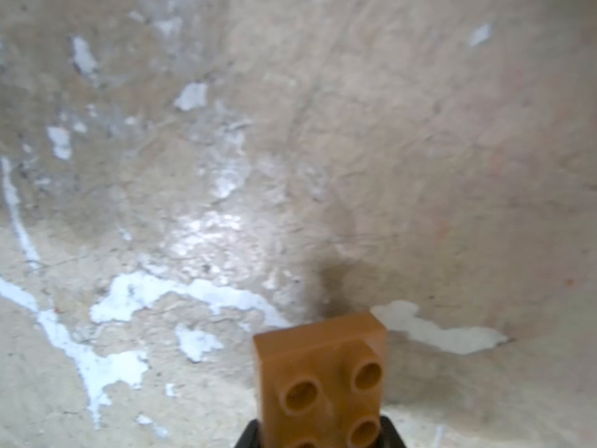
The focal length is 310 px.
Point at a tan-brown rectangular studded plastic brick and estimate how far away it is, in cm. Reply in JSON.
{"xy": [319, 362], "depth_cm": 7.0}
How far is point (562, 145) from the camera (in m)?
0.07
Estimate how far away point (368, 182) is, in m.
0.08
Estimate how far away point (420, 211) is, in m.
0.08
